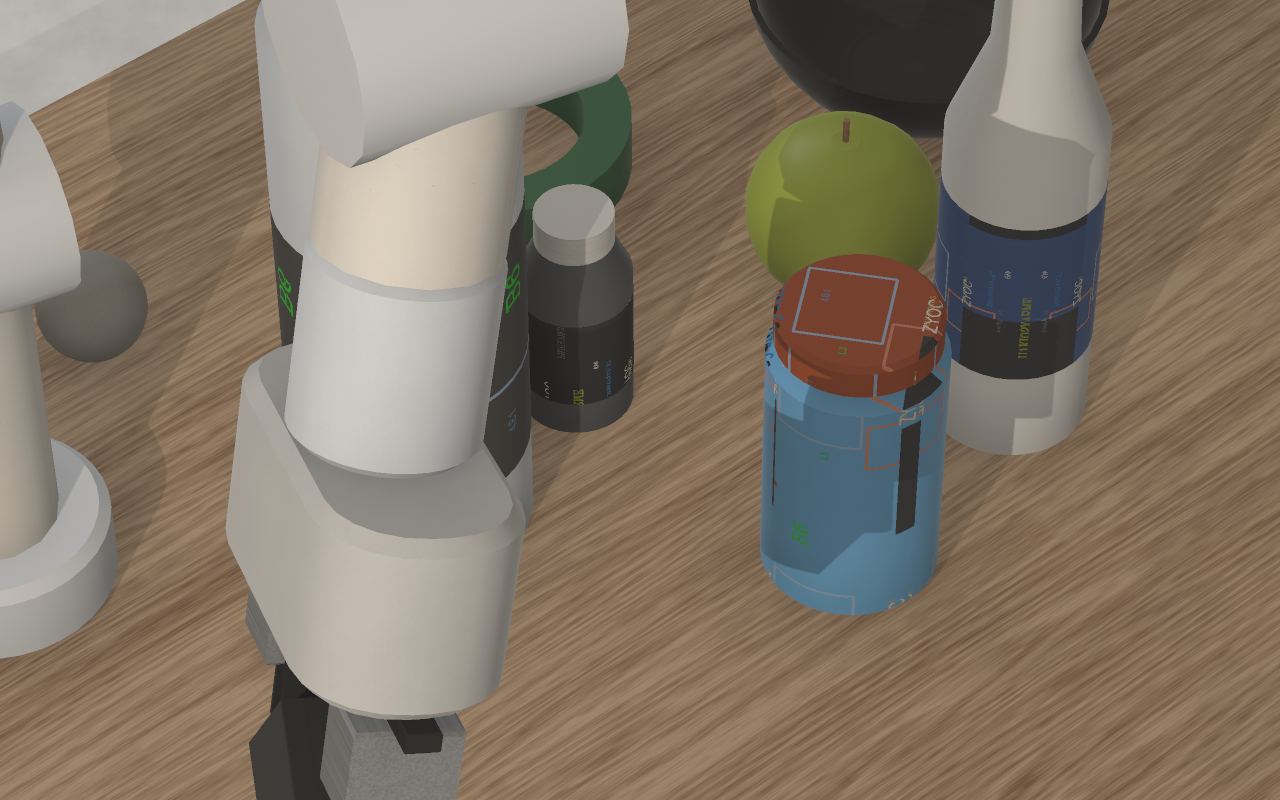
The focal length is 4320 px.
Work out how far the ball near (x=96, y=310) is from the camera's viewpoint. Use m.
Answer:
about 1.62 meters
What depth would a depth sensor at the camera report for the jar near (x=854, y=434), in m?
Answer:
about 1.49 meters
Of the bottle near (x=579, y=312) and the spot at (x=355, y=302), which one is farther from the camera?
Answer:
the bottle near (x=579, y=312)
farther from camera: the spot at (x=860, y=707) or the spot at (x=457, y=234)?
Answer:
the spot at (x=860, y=707)
Is it the spot at (x=1054, y=2) or the spot at (x=1153, y=194) that's closer to the camera?
Answer:
the spot at (x=1054, y=2)
